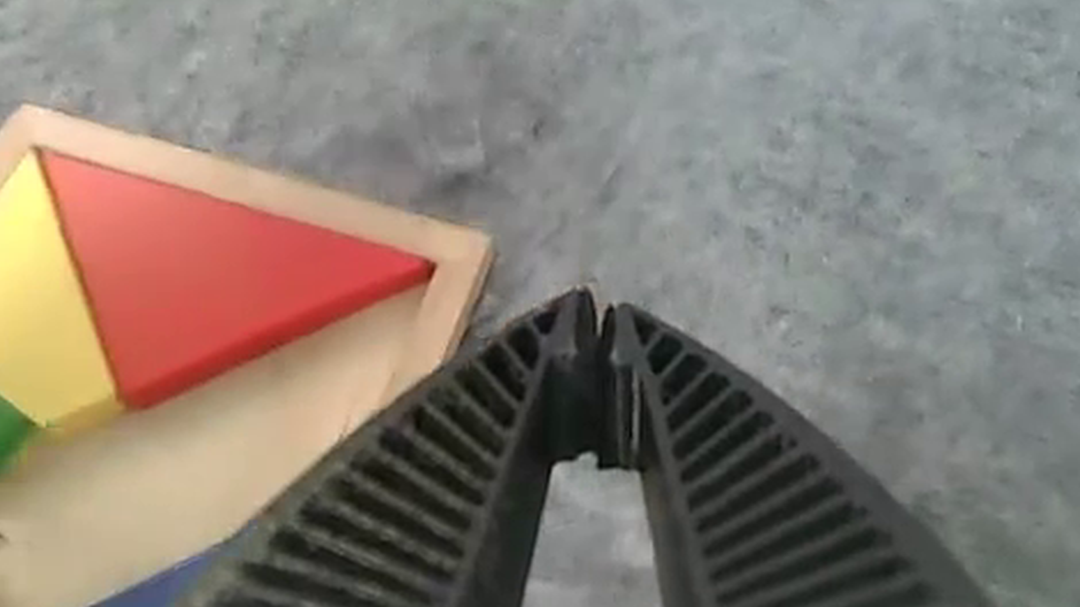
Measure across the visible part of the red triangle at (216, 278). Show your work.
Real size ≈ 4.2 cm
Edge pixels: (186, 388), (237, 206)
Size in pixels = √((237 − 186)² + (388 − 206)²) = 189 px
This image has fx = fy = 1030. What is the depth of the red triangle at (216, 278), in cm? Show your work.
Depth = focal length × real size ÷ size in pixels = 1030 × 4.2 ÷ 189 = 22.9 cm
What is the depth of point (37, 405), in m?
0.22
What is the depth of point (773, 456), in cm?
10.2
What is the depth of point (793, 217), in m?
0.27
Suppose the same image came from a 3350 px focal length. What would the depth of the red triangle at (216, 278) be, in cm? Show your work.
Depth = focal length × real size ÷ size in pixels = 3350 × 4.2 ÷ 189 = 74.4 cm
